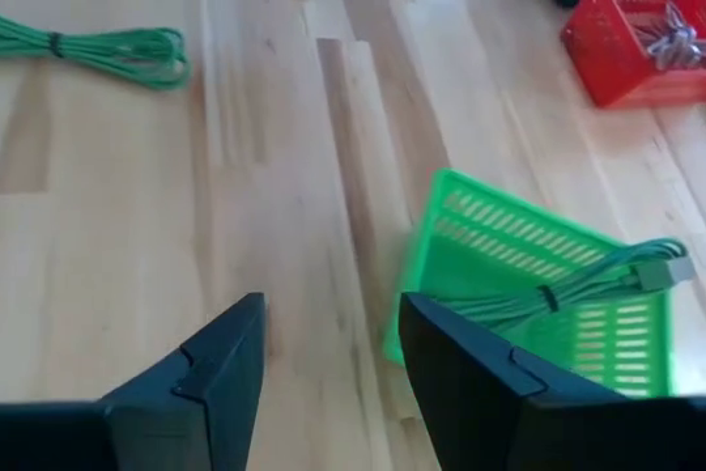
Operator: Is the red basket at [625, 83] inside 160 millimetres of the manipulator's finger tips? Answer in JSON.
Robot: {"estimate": false}
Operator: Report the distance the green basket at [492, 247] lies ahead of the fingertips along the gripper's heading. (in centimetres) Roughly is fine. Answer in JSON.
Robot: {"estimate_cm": 16}
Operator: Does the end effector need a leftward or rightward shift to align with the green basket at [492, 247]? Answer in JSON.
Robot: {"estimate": "right"}
